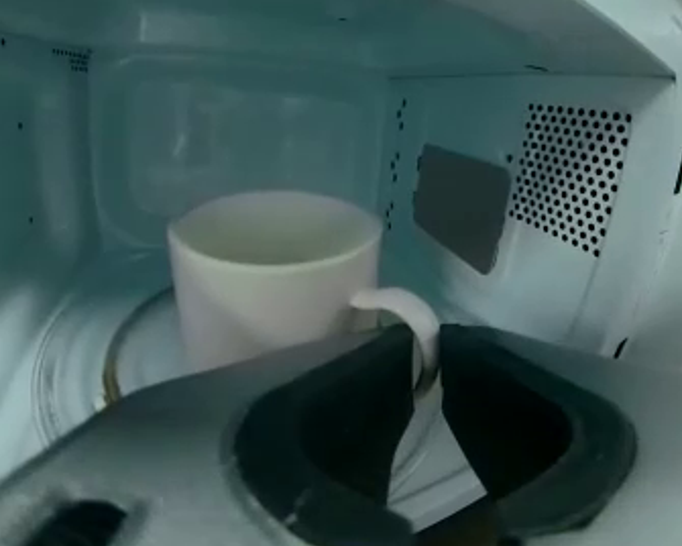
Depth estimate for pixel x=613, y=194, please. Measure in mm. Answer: Roughly 96mm from the viewpoint.
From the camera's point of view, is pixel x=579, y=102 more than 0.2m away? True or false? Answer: False.
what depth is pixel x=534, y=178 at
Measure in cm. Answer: Approximately 13.8cm.
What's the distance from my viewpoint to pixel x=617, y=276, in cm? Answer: 10.6cm or so.
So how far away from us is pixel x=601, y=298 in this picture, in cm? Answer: Maybe 11.5cm.
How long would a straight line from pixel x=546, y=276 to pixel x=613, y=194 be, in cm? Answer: They're about 5.8cm apart.
